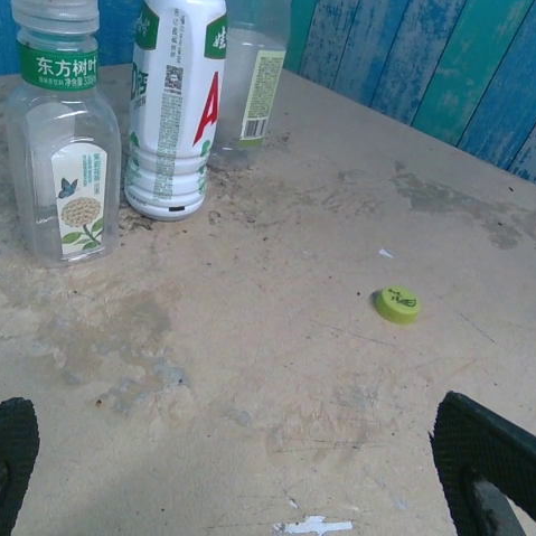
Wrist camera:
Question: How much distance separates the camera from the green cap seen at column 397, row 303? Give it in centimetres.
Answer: about 31.1 cm

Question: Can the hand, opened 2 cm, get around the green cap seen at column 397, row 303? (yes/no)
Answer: no

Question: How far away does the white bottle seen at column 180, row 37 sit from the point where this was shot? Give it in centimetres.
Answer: about 26.6 cm

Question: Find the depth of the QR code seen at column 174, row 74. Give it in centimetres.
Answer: about 27.9 cm

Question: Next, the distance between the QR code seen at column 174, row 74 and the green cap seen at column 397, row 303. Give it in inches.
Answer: about 8.6 in

